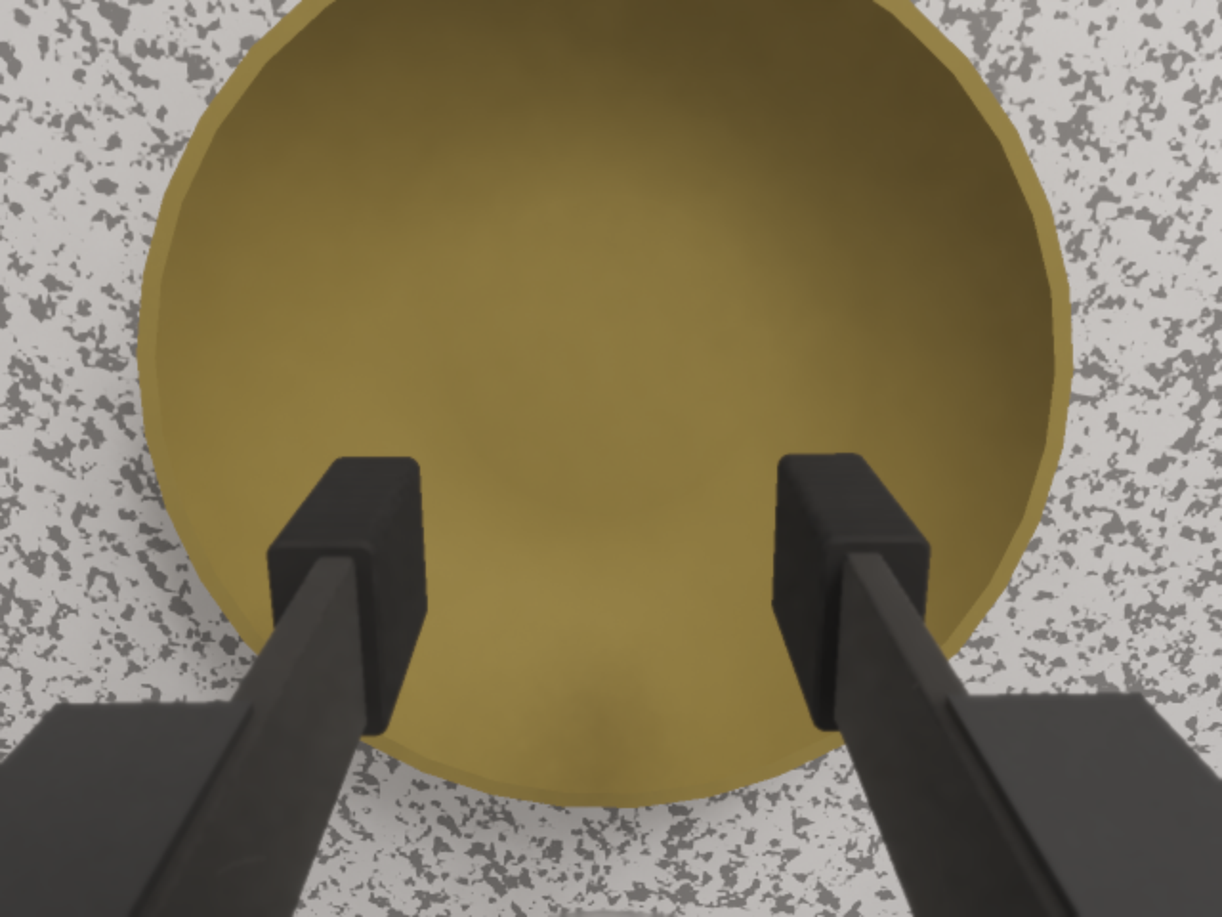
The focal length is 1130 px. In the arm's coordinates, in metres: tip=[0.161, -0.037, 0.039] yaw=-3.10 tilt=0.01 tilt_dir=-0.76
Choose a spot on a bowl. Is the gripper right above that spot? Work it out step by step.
Bowl: pixel (606, 350)
Where the gripper would land: (602, 379)
Error right in the image ≈ 0.001 m
Error up in the image ≈ 0.006 m
Image right, in the arm's axes = (cos(yaw), sin(yaw)) = (cos(-3.10), sin(-3.10)) = (-0.999, -0.042)
Image up, in the arm's axes = (-sin(yaw), cos(yaw)) = (0.042, -0.999)
Move = error right × image right + error up × image up = 0.001 × (-0.999, -0.042) + 0.006 × (0.042, -0.999) = (-0.001, -0.006) m
Target = tip + move = (0.161, -0.037) + (-0.001, -0.006) = (0.160, -0.043) m
Length of the move = √((-0.001)² + (-0.006)²) = 0.006 m
Lined up (within 0.02 m)? 0.006 < 0.02, so yes
